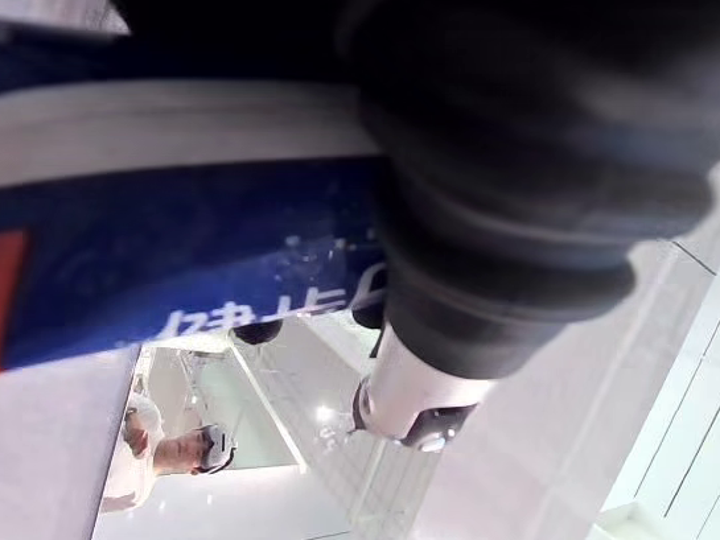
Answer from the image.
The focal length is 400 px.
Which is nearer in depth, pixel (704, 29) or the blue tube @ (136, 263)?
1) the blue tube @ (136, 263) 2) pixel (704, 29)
2) pixel (704, 29)
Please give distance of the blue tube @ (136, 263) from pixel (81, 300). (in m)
0.017 m
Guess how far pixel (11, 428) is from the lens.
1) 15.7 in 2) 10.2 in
1) 15.7 in
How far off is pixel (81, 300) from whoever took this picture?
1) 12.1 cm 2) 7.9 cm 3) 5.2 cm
2) 7.9 cm
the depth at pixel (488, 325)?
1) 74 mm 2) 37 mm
1) 74 mm
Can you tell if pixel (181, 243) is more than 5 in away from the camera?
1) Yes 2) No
2) No
